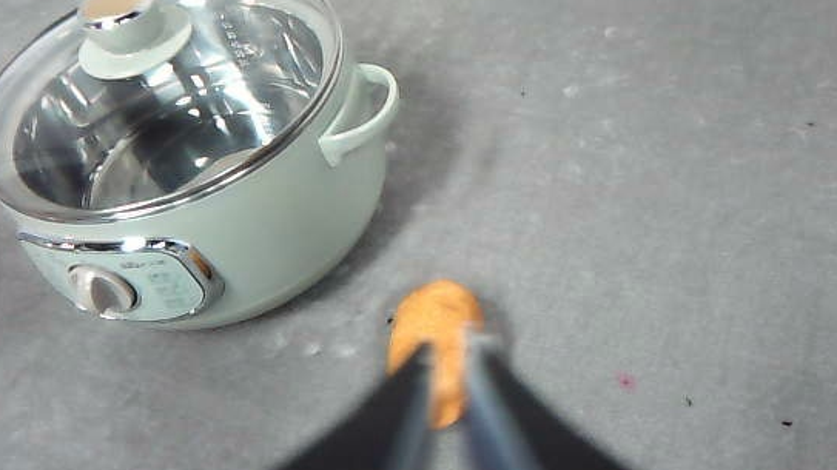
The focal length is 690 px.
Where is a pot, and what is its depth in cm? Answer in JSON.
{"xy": [178, 145], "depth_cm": 55.1}
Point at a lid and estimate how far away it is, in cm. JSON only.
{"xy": [181, 76], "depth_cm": 53.1}
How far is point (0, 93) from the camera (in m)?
0.460
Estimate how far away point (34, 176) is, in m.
0.449
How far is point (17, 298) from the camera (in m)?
0.527
